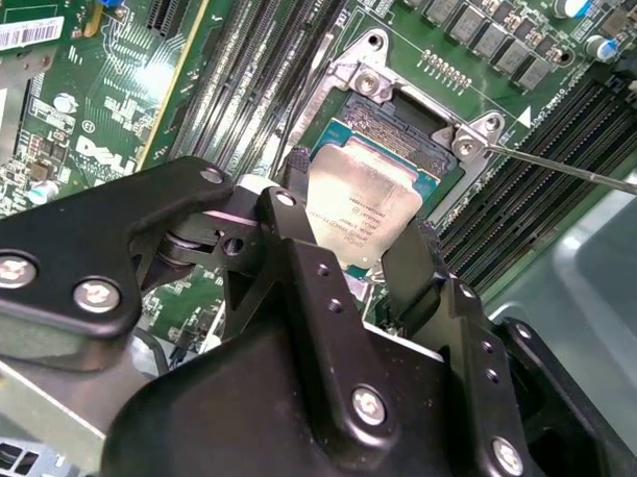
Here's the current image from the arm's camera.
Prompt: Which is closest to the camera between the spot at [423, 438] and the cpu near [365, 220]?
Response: the spot at [423, 438]

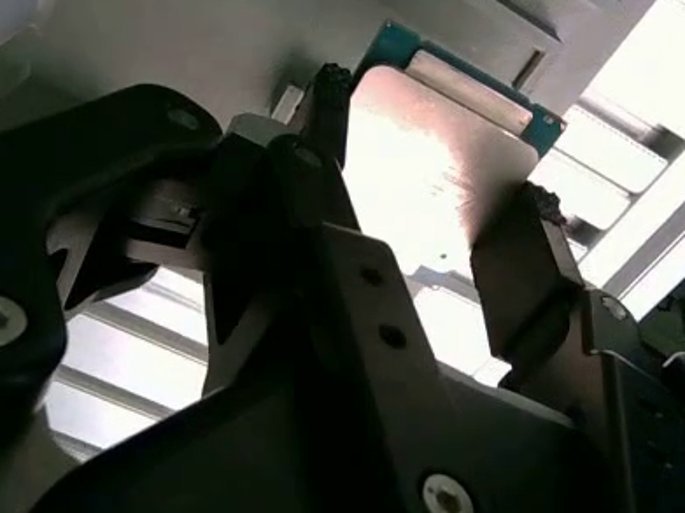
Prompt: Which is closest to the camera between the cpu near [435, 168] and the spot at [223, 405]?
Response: the spot at [223, 405]

